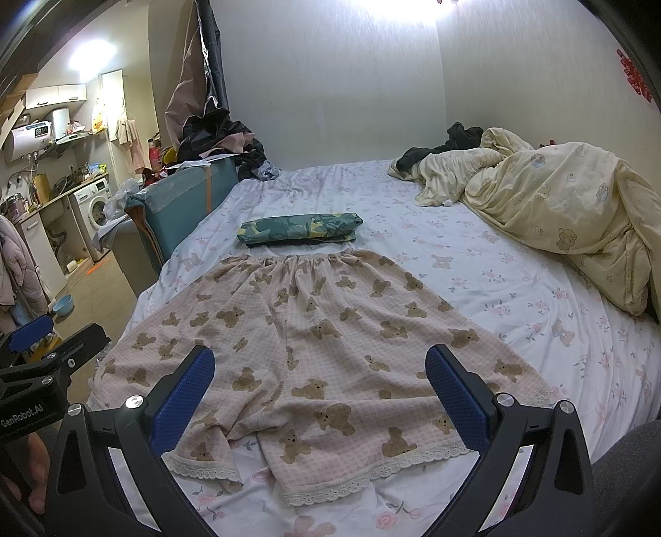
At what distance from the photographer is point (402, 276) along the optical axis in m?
0.475

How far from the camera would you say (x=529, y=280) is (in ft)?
1.359

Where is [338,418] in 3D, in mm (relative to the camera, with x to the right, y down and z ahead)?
(20, 161, 254)

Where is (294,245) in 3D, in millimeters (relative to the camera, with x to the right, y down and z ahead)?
(-66, -72, 629)

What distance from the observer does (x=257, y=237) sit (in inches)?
24.57

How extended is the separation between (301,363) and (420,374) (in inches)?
6.43

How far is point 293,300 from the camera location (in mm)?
456

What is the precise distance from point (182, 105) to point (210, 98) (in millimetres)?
214

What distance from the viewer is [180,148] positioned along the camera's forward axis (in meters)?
0.979

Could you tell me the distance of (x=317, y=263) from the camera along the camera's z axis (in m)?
0.551

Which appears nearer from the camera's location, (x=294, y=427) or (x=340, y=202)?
(x=294, y=427)

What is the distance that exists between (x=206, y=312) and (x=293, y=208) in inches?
21.57

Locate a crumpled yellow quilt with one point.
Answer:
(570,198)

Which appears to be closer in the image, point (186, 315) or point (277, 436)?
point (277, 436)

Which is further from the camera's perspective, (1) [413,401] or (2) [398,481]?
(1) [413,401]

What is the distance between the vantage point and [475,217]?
684 millimetres

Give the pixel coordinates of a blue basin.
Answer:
(63, 306)

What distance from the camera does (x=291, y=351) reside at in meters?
0.358

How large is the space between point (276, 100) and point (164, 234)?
1289 mm
